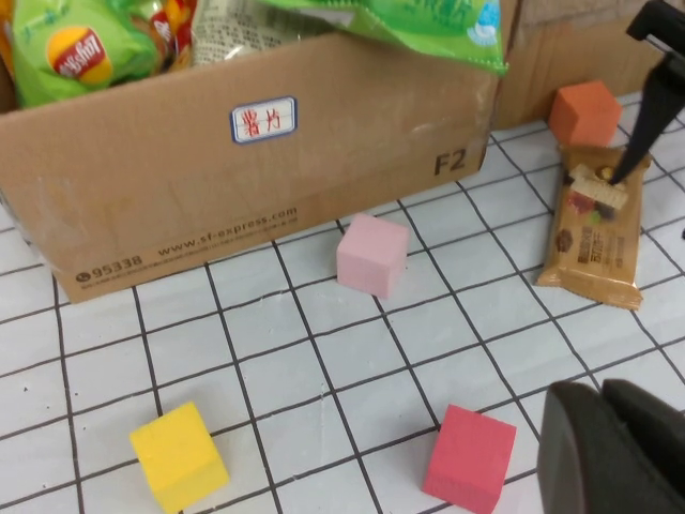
**Question:** Say the depth of the orange cube at (583, 112). Use inches. Number only.
**Answer:** 19.0

**Question:** Would you mind estimating how wide the orange cube at (583, 112) is? Use inches. Number only.
**Answer:** 2.0

